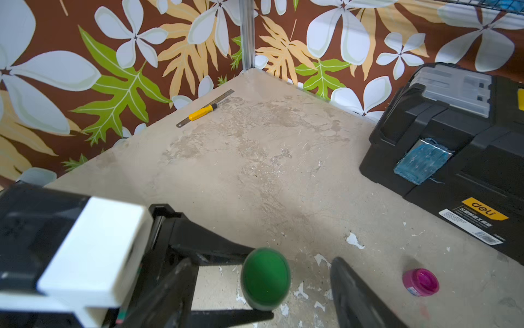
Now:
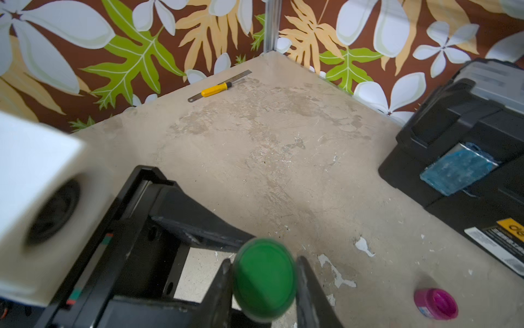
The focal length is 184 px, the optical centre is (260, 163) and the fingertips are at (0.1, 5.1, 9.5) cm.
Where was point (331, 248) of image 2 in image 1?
[325, 247]
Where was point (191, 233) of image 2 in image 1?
[202, 253]
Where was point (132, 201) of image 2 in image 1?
[152, 235]
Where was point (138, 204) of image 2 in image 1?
[157, 237]
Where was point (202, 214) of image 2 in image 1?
[208, 236]
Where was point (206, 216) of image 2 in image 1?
[212, 238]
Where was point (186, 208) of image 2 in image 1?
[196, 234]
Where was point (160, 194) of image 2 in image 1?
[175, 226]
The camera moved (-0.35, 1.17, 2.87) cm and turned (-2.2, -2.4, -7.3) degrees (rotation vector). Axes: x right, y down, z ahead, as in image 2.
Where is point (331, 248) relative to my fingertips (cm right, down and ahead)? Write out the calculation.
Same point in image 1: (325, 247)
Lens distortion: small
Corrected for the turn = (325, 247) rotated by (2.2, 2.4, 7.3) degrees = (322, 248)
Shift in x = 322 - 331 = -9 px, too small to triangulate
Depth ~ 30.2 cm
Right of the camera ~ 11.6 cm
Down from the camera ~ 13.0 cm
Offset = (right, down, depth) - fingertips = (11.6, 13.0, 30.2) - (0.1, 5.1, 9.5) = (11.5, 7.9, 20.7) cm
Is that point where the fingertips would close? no
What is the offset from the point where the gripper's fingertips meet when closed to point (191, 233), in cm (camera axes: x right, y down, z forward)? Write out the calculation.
Same point in image 1: (202, 253)
Lens distortion: small
Corrected for the turn = (202, 253) rotated by (2.2, 2.4, 7.3) degrees = (201, 236)
Shift in x = 201 - 191 = 10 px
Pixels from centre = 201 - 260 = -59 px
Depth = (focal length * move right - pixels from centre * move ahead) / shift = (184 * (-0.35) - (-59) * 2.87) / 10 = (-64.4 - (-169.33)) / 10 = 104.93 / 10 = 10.5 cm
Right of the camera ~ -4.0 cm
Down from the camera ~ 3.7 cm
Offset = (right, down, depth) - fingertips = (-4.0, 3.7, 10.5) - (0.1, 5.1, 9.5) = (-4.1, -1.4, 1.0) cm
Is that point where the fingertips would close? maybe
